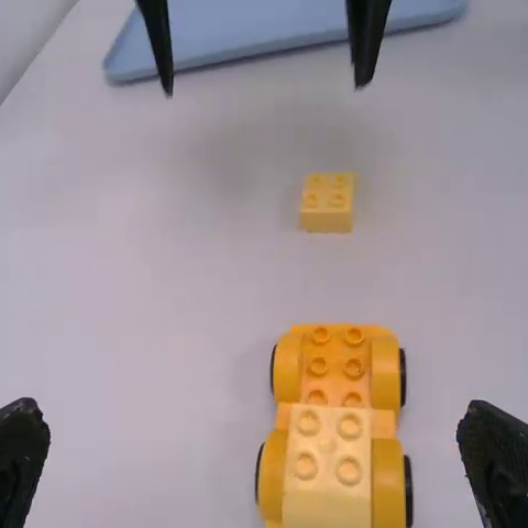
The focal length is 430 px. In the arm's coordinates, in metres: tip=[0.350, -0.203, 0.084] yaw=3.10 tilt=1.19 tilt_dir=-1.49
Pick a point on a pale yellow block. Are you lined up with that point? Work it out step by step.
Pale yellow block: pixel (327, 484)
Going straight down, the gripper lands at: (316, 504)
Error right in the picture ≈ 0.005 m
Error up in the picture ≈ 0.006 m
Picture right, in the arm's axes = (cos(yaw), sin(yaw)) = (cos(3.10), sin(3.10)) = (-0.999, 0.042)
Picture up, in the arm's axes = (-sin(yaw), cos(yaw)) = (-0.042, -0.999)
Move = error right * picture right + error up * picture up = 0.005 * (-0.999, 0.042) + 0.006 * (-0.042, -0.999) = (-0.005, -0.006) m
Target = tip + move = (0.350, -0.203) + (-0.005, -0.006) = (0.345, -0.209) m
Distance to move = sqrt((-0.005)^2 + (-0.006)^2) = 0.008 m
Lined up (within 0.02 m)? 0.008 < 0.02, so yes
